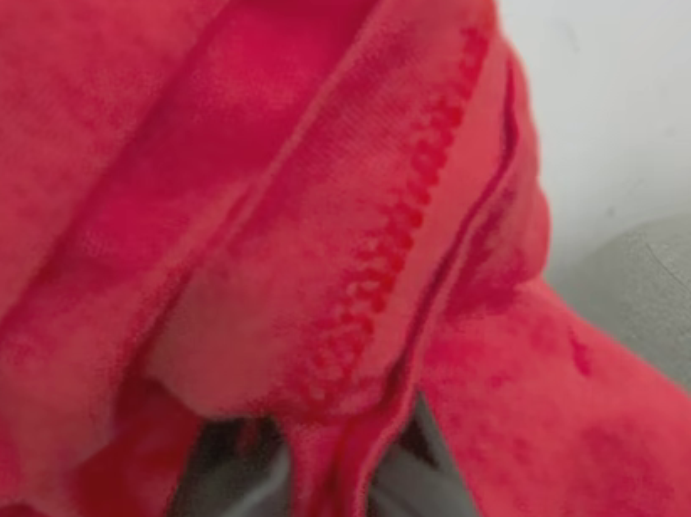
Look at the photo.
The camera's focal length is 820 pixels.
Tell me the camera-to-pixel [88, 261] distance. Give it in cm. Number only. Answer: 8.0
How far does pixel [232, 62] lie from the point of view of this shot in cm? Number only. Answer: 8.1
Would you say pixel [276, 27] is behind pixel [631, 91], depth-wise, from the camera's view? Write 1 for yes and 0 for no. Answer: 0
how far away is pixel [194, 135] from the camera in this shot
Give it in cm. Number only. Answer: 8.1
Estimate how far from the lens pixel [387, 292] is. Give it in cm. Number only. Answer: 8.4
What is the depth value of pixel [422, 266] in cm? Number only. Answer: 8.6
